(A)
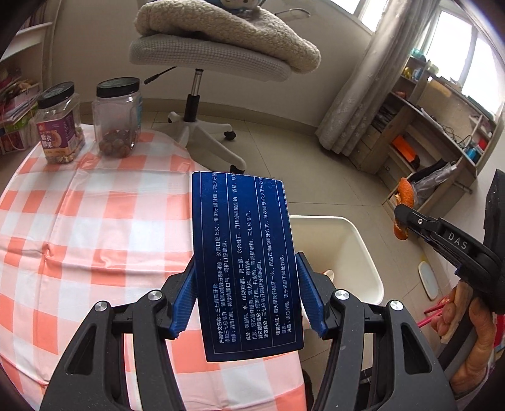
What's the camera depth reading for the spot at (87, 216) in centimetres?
23.6 cm.
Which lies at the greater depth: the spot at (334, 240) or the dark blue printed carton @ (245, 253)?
The spot at (334, 240).
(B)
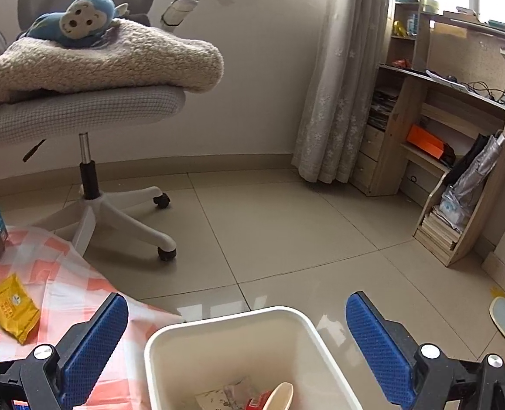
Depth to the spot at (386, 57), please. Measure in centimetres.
134.3 cm.
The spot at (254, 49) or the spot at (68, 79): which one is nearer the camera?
The spot at (68, 79).
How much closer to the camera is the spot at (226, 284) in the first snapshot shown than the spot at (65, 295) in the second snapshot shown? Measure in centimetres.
21.1 cm.
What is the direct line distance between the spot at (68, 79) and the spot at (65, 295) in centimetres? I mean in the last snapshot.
37.4 cm.
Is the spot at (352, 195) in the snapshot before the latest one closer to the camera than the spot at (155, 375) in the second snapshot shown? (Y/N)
N.
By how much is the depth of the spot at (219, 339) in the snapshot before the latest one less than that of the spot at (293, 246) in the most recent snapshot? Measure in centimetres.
84.6 cm.
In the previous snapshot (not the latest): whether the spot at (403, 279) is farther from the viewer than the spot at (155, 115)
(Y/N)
N.
